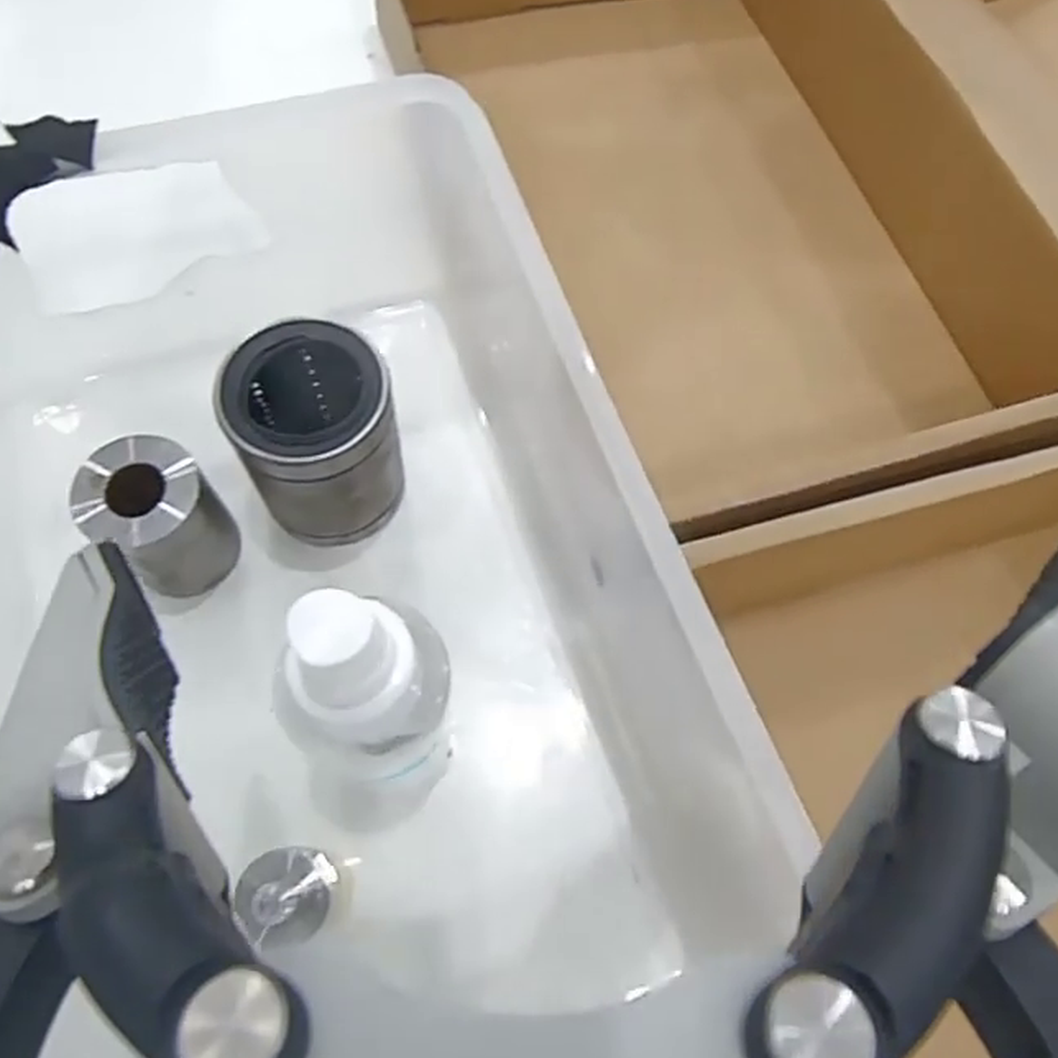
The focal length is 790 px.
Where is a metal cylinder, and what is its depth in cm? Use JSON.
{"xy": [301, 400], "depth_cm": 25.7}
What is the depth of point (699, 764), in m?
0.201
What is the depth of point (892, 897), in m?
0.070
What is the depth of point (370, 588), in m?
0.283
